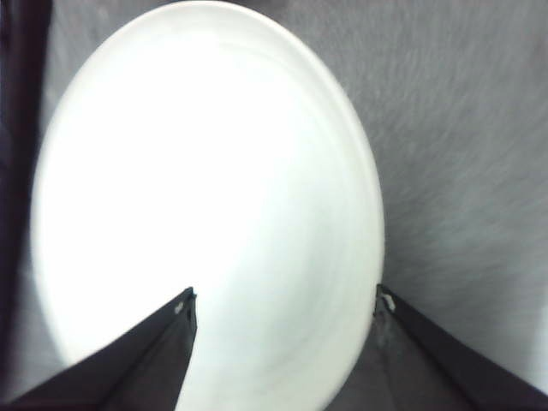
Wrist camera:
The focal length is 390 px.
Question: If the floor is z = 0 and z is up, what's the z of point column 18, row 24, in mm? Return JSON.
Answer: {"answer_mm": 20}

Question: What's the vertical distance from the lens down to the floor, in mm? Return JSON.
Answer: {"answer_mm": 163}

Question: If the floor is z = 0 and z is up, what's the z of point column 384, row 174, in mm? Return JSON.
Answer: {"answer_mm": 0}

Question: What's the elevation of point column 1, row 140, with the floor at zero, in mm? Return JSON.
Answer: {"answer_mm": 21}

